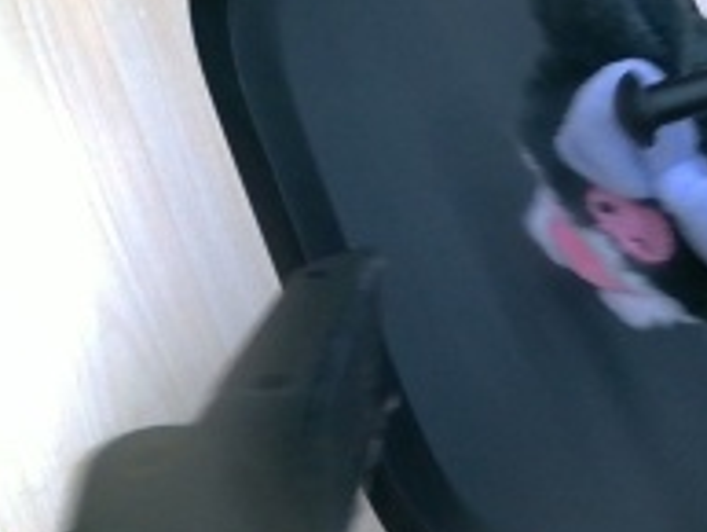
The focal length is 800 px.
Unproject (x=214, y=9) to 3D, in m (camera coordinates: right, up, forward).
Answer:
(-0.048, 0.092, 0.296)

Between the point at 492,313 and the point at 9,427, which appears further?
the point at 9,427

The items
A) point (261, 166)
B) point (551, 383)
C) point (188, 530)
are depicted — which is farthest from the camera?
point (261, 166)

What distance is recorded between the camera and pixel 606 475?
258 mm

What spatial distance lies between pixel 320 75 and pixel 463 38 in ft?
0.172

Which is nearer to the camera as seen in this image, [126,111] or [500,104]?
[500,104]

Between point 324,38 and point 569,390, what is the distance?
15.1 centimetres

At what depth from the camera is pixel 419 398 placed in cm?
27.6

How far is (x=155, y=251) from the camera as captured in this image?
303 millimetres

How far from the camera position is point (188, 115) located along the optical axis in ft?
0.990

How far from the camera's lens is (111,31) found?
0.310 metres

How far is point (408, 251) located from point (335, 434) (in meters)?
0.203

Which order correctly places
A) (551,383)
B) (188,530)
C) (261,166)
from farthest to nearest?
(261,166)
(551,383)
(188,530)

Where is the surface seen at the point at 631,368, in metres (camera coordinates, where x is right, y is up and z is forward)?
(0.094, -0.035, 0.257)

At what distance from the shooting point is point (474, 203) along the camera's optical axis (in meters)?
0.273

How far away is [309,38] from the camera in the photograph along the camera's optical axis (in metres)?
0.291

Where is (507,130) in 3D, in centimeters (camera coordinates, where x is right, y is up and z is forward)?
(5.4, 4.7, 27.1)

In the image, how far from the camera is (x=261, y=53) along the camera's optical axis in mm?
295

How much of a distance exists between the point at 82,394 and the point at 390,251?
4.83 inches

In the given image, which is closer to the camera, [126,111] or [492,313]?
[492,313]

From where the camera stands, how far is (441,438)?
27.3 centimetres

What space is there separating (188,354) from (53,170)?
0.084m

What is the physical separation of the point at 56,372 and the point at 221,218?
3.22 inches
